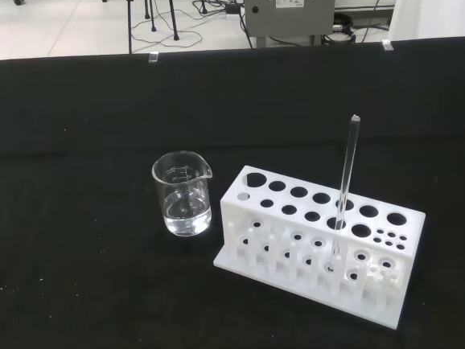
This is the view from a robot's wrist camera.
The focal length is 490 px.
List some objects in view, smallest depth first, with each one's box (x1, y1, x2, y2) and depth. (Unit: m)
white test tube rack: [214, 166, 425, 329]; 0.583 m
glass beaker: [152, 151, 212, 236]; 0.668 m

